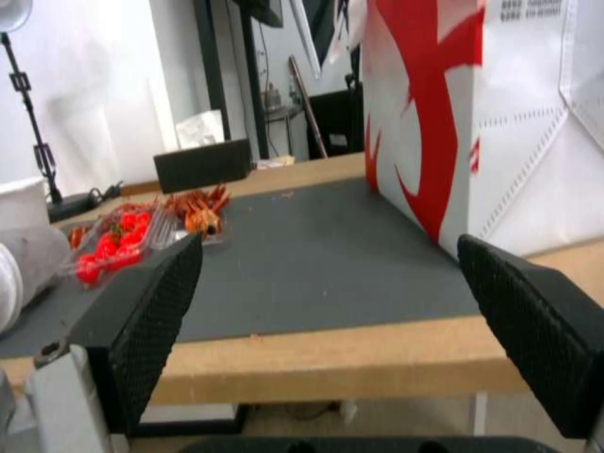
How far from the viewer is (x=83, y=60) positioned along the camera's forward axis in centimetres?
84.0

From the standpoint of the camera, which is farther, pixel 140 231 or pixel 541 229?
pixel 140 231

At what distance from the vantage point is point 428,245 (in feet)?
1.027

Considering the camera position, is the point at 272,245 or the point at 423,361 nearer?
the point at 423,361

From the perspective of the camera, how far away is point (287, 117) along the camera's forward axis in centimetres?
188.9

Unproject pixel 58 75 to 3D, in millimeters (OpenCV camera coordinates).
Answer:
(-694, -318, 856)

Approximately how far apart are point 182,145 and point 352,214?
578mm

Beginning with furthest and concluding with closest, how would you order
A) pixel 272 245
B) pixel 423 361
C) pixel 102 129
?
pixel 102 129 > pixel 272 245 > pixel 423 361

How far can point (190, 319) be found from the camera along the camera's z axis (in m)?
0.275

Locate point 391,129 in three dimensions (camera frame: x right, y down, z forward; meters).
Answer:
(0.110, -0.090, 0.380)

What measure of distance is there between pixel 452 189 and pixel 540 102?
0.080 m

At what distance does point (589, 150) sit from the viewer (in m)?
0.249

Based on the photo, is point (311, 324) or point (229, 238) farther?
point (229, 238)

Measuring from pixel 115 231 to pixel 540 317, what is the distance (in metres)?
0.510

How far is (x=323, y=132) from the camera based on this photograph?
277.0 centimetres

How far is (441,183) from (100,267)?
39.9 centimetres

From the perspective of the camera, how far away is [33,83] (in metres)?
0.865

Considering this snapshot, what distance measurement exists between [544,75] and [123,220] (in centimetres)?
55.9

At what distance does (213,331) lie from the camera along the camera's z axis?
0.253 meters

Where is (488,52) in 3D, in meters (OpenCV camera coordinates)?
(0.139, -0.097, 0.227)

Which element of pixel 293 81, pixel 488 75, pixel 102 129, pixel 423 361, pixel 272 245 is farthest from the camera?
pixel 293 81

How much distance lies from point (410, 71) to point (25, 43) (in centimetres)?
106.0

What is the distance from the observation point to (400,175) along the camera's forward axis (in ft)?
1.230
